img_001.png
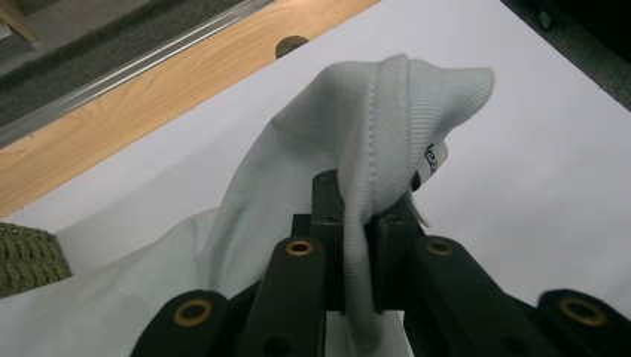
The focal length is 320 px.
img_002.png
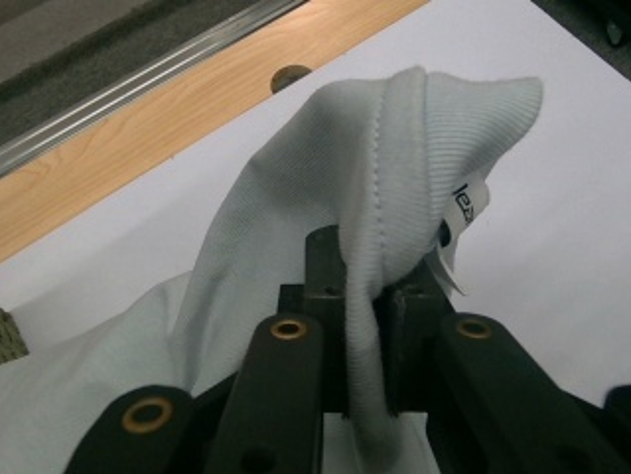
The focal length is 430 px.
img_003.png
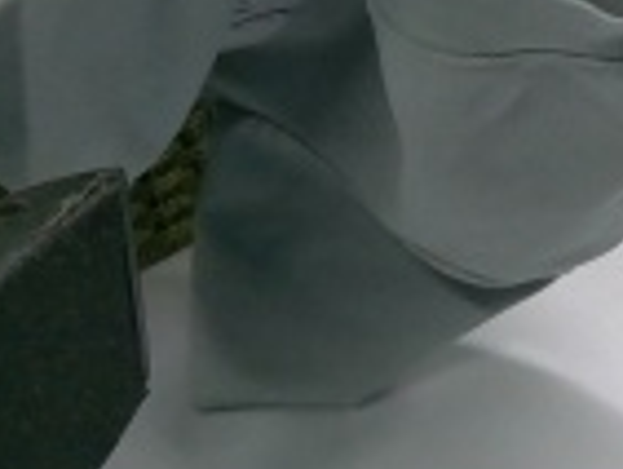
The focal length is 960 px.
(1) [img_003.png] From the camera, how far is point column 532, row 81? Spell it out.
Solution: Eighteen centimetres.
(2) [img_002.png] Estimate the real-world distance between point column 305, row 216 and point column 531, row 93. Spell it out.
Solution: Seven centimetres.
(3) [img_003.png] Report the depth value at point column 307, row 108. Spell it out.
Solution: Twenty-nine centimetres.
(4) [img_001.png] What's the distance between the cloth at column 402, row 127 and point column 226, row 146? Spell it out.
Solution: Twenty-nine centimetres.
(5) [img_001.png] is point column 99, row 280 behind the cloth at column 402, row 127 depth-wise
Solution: Yes.
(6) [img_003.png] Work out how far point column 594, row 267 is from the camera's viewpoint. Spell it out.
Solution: Thirty-five centimetres.
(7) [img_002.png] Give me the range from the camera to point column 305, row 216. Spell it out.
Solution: Fourteen centimetres.
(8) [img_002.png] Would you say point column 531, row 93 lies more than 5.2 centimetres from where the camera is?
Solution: Yes.
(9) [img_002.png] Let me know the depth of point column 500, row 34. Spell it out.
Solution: Forty-three centimetres.
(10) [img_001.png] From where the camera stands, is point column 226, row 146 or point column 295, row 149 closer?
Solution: Point column 295, row 149.
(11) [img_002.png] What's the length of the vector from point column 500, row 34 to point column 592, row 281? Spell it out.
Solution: Twenty-five centimetres.
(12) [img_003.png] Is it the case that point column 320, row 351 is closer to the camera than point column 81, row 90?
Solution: No.
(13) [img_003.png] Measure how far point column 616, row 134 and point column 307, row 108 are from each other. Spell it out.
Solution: Twelve centimetres.
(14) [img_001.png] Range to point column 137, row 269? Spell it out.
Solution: Twenty-six centimetres.
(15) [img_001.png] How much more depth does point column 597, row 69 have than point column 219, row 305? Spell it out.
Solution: One hundred five centimetres.
